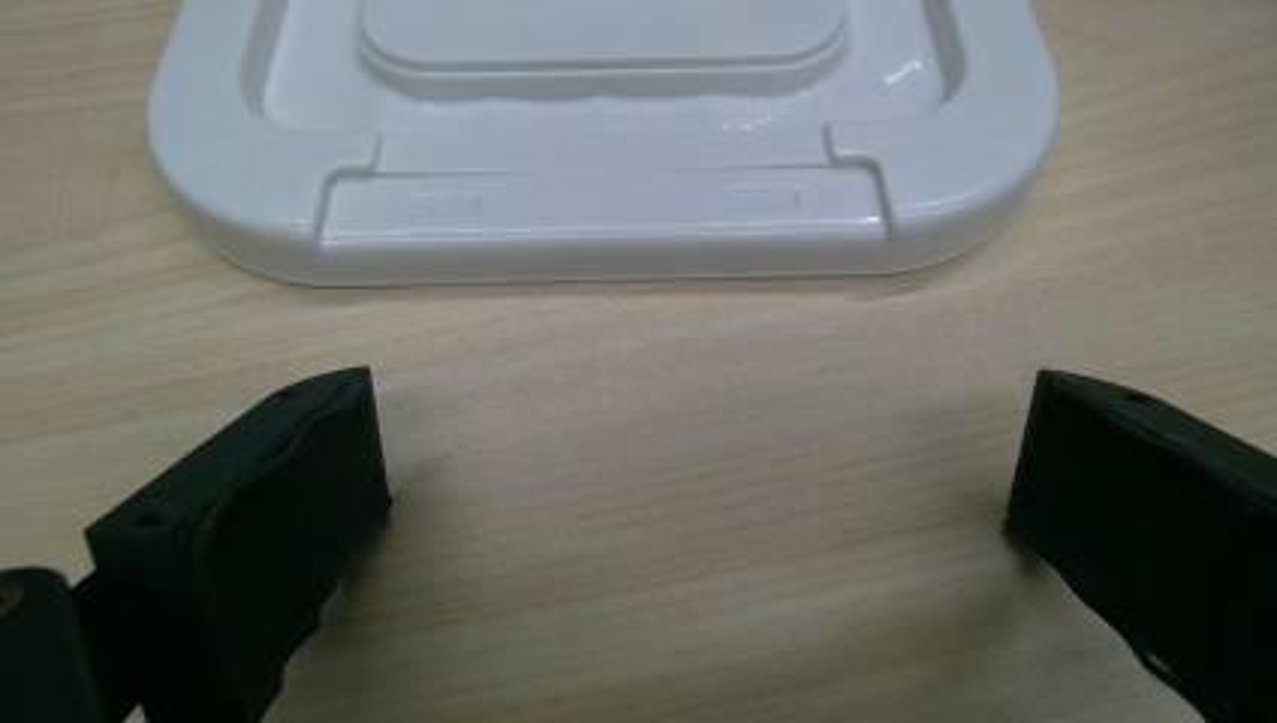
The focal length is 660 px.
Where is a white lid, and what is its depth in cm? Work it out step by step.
Pixel: (603, 137)
Edge pixels: (152, 143), (1049, 143)
Apparent span = 1049 - 152 = 897 px
Actual span: about 15.7 cm
Depth = focal length * actual span / apparent span = 660 * 15.7 / 897 = 11.6 cm
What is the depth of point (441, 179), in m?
0.112
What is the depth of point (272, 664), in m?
0.065
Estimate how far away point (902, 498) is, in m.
0.100
